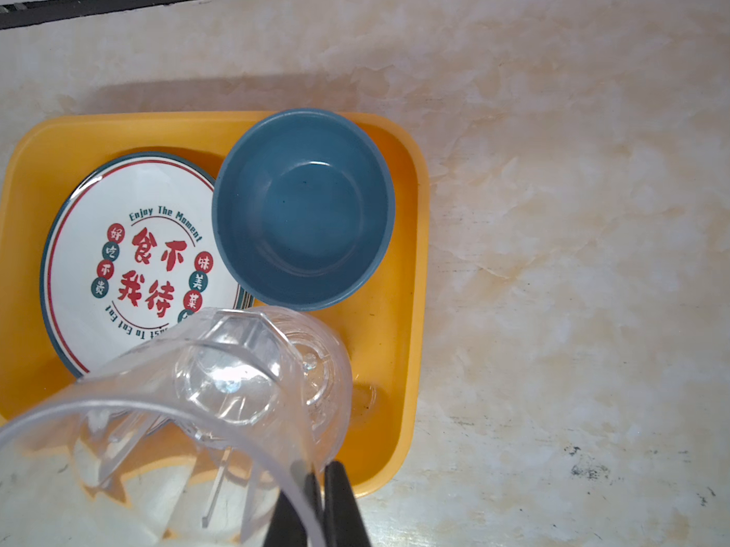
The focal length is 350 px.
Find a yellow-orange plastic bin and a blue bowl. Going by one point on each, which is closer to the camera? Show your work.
Yellow-orange plastic bin: pixel (67, 146), depth ≈ 30.9 cm
Blue bowl: pixel (303, 202), depth ≈ 25.4 cm
Comparison: 25.4 < 30.9
Closer to the camera: blue bowl
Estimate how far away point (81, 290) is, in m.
0.325
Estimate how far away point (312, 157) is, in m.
0.240
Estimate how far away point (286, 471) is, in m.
0.084
